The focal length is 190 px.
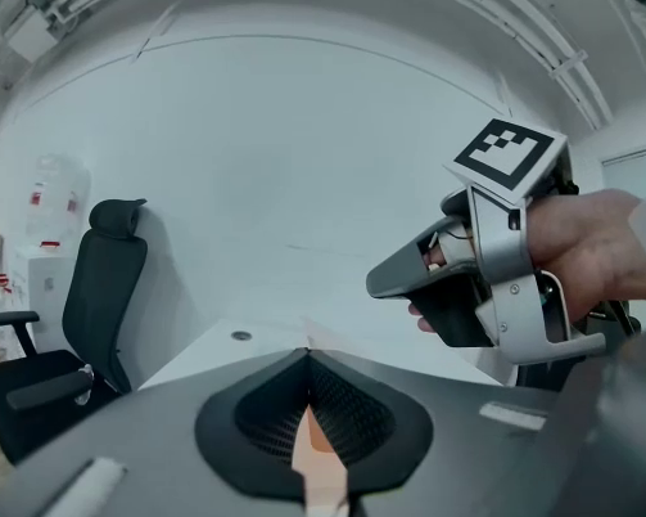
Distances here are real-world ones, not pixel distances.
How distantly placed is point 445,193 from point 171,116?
1.284 meters

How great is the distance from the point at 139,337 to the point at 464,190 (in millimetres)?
1110

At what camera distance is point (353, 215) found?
0.716 m

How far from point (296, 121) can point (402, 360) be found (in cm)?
97.3

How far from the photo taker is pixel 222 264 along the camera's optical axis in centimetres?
66.5

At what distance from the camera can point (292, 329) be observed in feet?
2.278

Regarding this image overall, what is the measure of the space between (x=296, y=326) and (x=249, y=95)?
0.983m

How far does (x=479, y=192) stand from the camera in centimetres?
9.6

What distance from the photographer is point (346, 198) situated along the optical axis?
71.2cm

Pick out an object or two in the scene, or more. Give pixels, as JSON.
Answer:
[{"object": "folder", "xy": [319, 439]}]

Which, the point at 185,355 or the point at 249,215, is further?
the point at 249,215

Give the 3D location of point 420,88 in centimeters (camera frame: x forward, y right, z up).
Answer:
(74.9, 51.6, 87.2)

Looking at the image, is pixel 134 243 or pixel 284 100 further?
pixel 284 100

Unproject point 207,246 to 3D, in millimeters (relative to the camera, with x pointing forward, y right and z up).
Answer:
(656, -433, 46)

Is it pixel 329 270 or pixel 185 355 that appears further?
pixel 329 270

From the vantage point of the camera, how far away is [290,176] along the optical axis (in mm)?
686

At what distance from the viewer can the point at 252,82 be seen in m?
0.652

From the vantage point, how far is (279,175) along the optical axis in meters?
0.681
